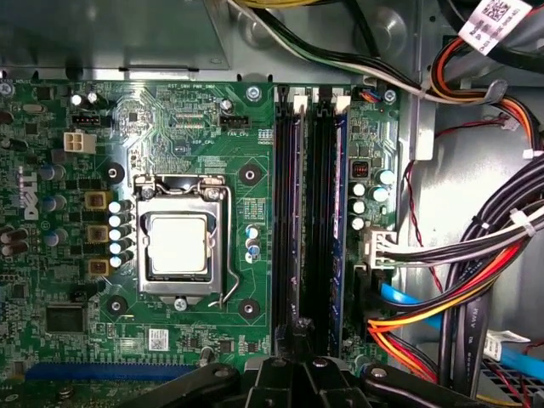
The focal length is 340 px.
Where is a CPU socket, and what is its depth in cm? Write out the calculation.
Pixel: (182, 225)
Opposite edges: (181, 175), (181, 295)
Size in the image = 295 − 175 = 120 px
Real size ≈ 6.6 cm
Depth = focal length × real size ÷ size in the image = 340 × 6.6 ÷ 120 = 18.7 cm
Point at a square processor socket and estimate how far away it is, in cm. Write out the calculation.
Pixel: (182, 255)
Opposite edges: (177, 214), (177, 274)
Size in the image = 274 − 214 = 60 px
Real size ≈ 3.3 cm
Depth = focal length × real size ÷ size in the image = 340 × 3.3 ÷ 60 = 18.7 cm
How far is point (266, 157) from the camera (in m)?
0.185
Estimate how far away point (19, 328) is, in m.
0.192
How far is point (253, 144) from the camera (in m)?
0.184
